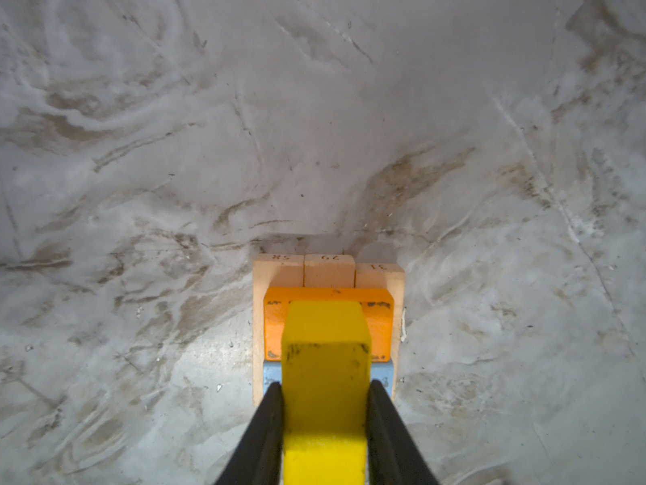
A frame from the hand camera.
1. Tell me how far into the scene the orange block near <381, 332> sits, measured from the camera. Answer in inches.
4.8 in
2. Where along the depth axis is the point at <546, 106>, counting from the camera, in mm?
134 mm
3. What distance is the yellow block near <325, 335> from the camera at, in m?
0.087 m
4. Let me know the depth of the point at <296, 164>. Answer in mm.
136 mm
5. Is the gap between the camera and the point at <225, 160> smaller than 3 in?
no
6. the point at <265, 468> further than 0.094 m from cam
no
